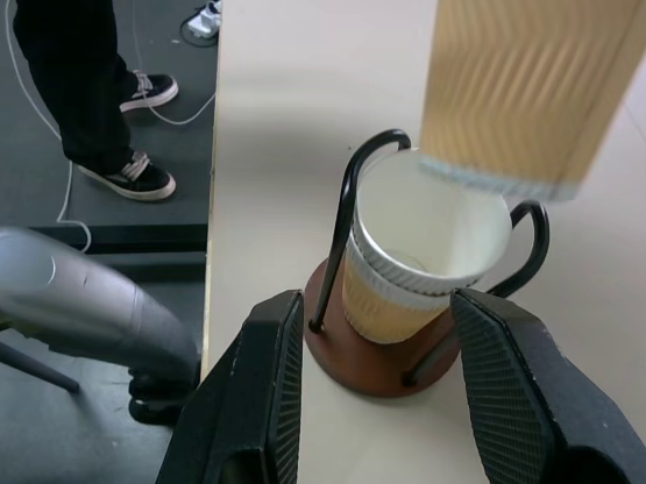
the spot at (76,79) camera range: 102.4 cm
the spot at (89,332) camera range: 46.7 cm
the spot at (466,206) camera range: 23.8 cm
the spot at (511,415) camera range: 6.8 cm
